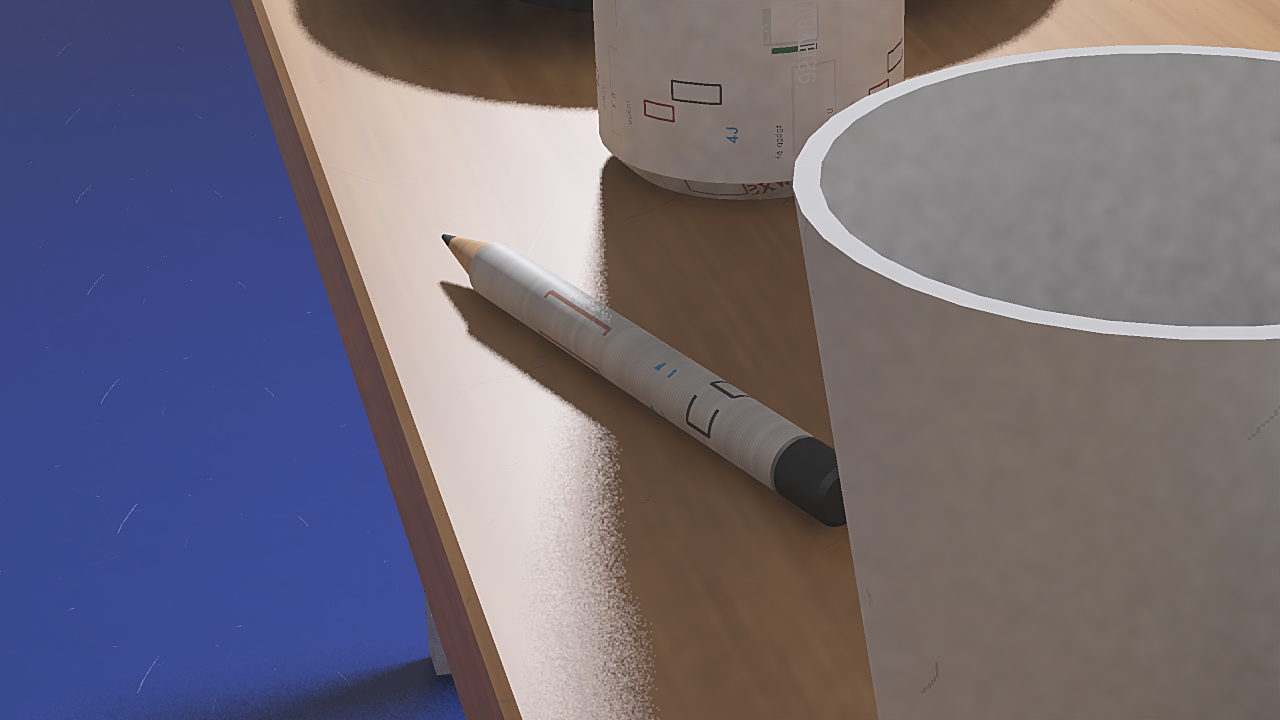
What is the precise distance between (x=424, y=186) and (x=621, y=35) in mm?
55

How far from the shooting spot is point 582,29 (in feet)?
2.103

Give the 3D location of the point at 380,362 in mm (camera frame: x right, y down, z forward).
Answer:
(-47, 0, 483)

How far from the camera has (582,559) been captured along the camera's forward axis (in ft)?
1.353

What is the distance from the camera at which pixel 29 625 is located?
7.197 feet

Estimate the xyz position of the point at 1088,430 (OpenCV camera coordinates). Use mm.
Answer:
(45, 7, 265)

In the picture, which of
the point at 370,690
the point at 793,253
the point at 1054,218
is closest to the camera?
the point at 1054,218

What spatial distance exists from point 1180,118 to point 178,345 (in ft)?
7.873

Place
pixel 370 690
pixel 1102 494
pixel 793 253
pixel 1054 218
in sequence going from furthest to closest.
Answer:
pixel 370 690 > pixel 793 253 > pixel 1054 218 > pixel 1102 494

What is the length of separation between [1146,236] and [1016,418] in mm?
76

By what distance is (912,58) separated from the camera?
613 millimetres

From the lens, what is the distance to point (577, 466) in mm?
440

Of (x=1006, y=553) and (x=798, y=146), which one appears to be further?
(x=798, y=146)

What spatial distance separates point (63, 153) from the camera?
3.170 metres

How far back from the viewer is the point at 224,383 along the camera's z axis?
258.9cm

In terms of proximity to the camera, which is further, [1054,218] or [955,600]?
[1054,218]

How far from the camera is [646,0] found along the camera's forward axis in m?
0.524

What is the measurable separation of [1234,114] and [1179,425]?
0.263 feet

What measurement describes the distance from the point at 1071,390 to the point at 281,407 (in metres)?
2.307

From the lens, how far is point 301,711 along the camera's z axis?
6.764 ft

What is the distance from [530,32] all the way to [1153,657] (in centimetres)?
38.7

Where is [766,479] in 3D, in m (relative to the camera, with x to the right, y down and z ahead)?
(0.020, 0.019, 0.425)
